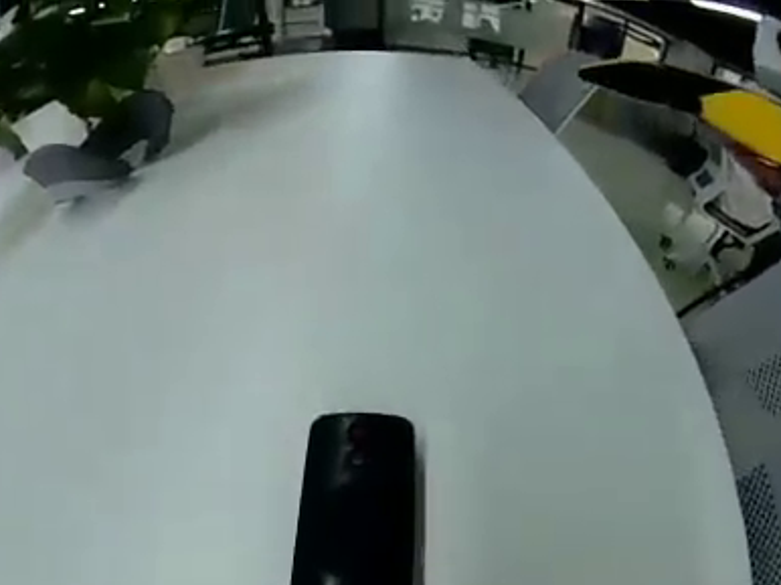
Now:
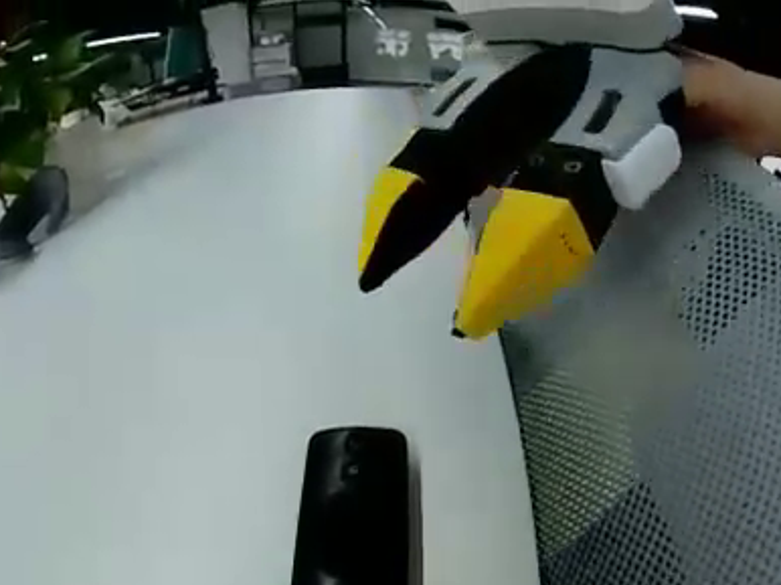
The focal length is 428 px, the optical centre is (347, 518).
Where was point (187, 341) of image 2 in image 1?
[429, 294]
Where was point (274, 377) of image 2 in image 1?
[543, 354]
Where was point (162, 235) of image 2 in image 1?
[324, 175]
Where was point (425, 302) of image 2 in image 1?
[633, 304]
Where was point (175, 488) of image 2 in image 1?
[483, 456]
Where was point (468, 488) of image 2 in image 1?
[705, 483]
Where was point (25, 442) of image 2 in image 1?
[227, 380]
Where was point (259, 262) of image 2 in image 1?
[466, 225]
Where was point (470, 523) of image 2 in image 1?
[710, 512]
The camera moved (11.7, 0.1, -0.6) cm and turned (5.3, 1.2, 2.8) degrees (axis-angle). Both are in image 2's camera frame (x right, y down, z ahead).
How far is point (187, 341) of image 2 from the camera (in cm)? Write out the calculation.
In image 1: (429, 294)
Lens distortion: too large to triangulate
Estimated depth: about 20.3 cm
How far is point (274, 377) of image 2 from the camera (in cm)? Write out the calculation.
In image 1: (543, 354)
Lens distortion: too large to triangulate
Estimated depth: about 18.7 cm
